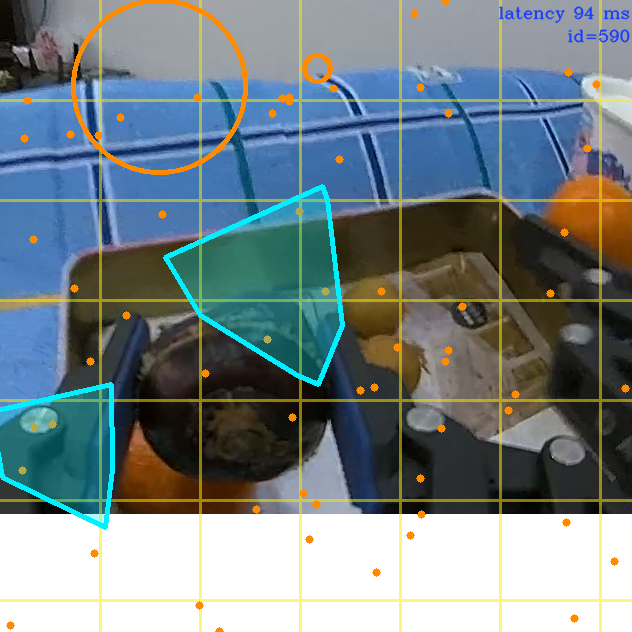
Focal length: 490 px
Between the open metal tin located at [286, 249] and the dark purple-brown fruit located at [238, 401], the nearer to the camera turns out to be the dark purple-brown fruit.
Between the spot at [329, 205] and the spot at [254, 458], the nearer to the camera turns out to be the spot at [254, 458].
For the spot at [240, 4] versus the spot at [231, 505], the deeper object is the spot at [240, 4].
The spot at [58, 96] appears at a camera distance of 24.4 cm.
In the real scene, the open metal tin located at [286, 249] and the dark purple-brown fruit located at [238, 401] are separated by 12.1 cm, point to point.
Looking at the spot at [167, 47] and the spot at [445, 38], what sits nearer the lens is the spot at [445, 38].
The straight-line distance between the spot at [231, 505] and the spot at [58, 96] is 23.7 cm.
